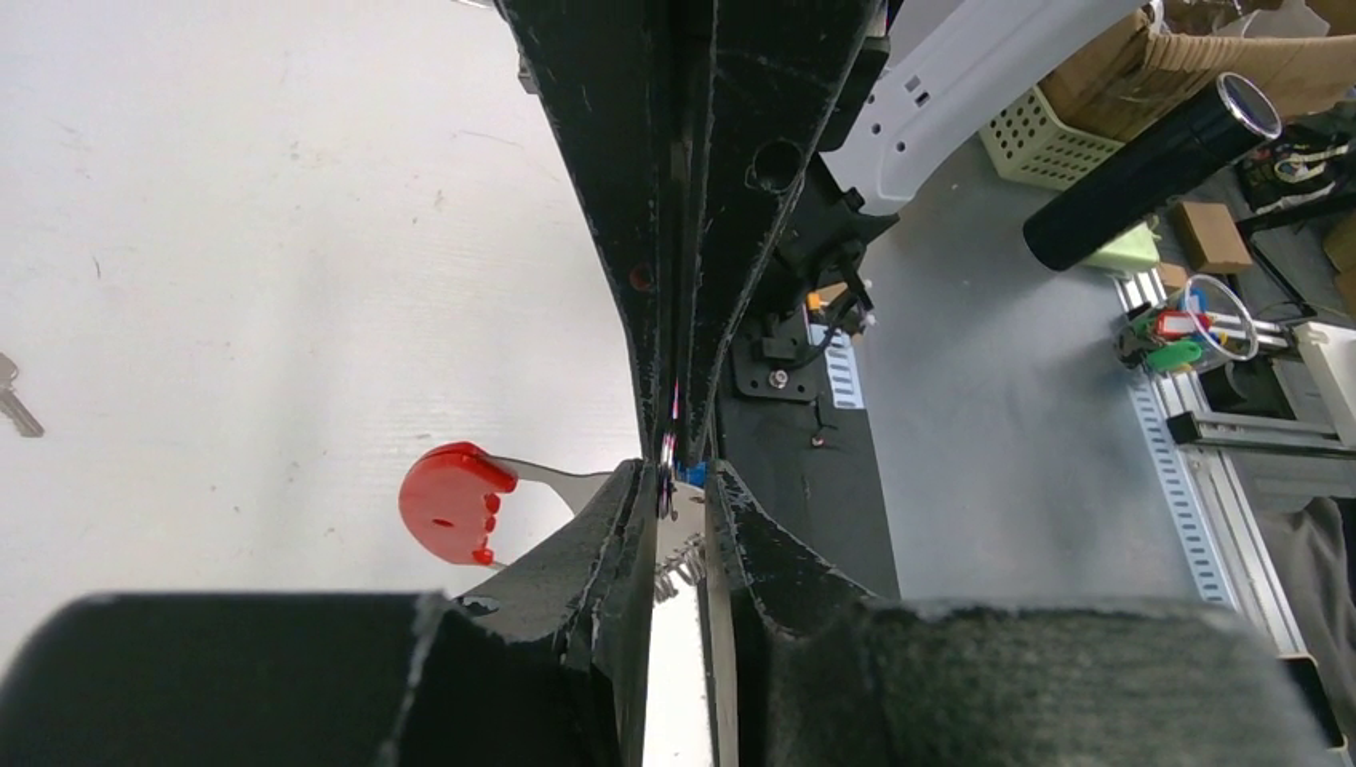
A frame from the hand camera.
Question: Planning a pinch grasp: is the black cylinder at 1217,127 narrower than the 100 mm finger gap? Answer yes or no.
Answer: Yes.

Question: Tell which is farther away: the silver key at 31,430 or the black cylinder at 1217,127.
Answer: The black cylinder.

